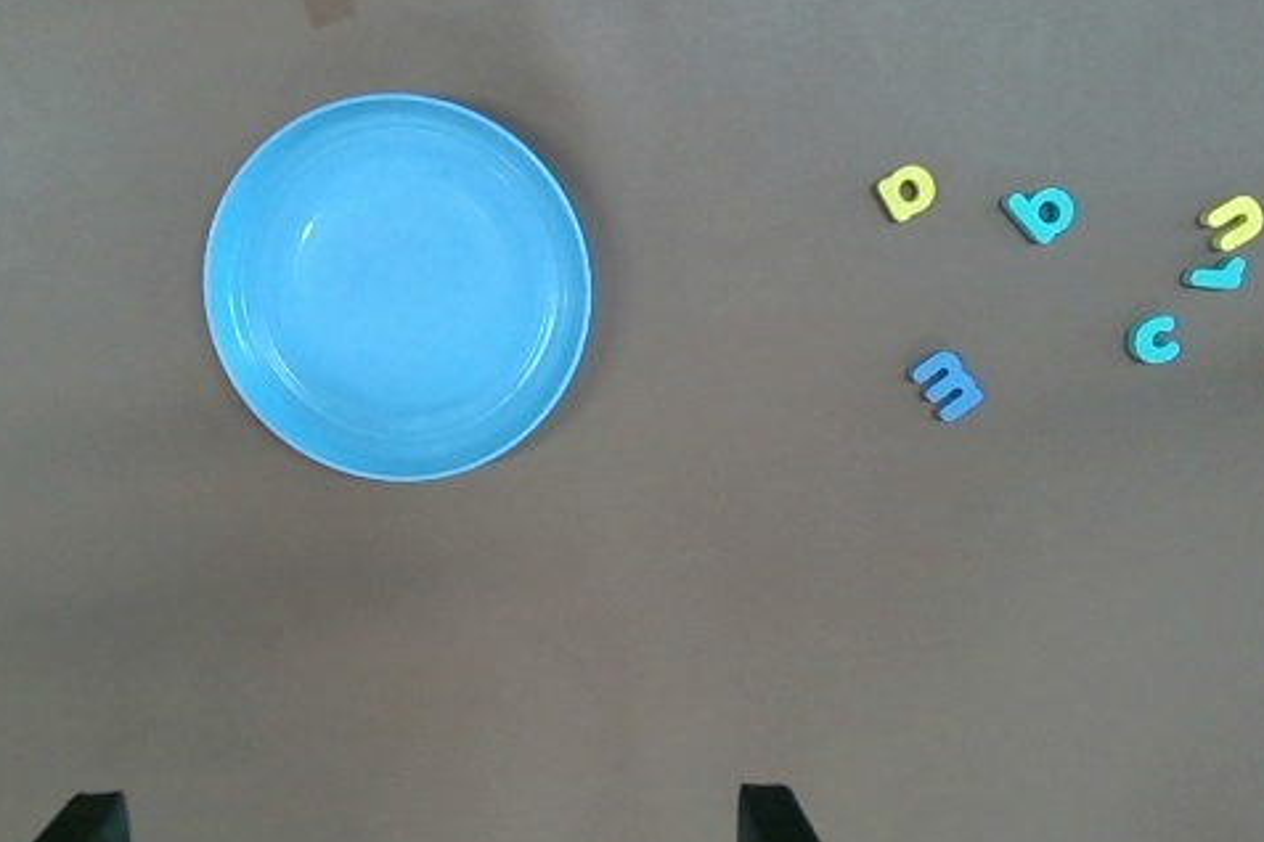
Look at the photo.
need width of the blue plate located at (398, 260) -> 0.197 m
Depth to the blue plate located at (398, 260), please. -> 0.536 m
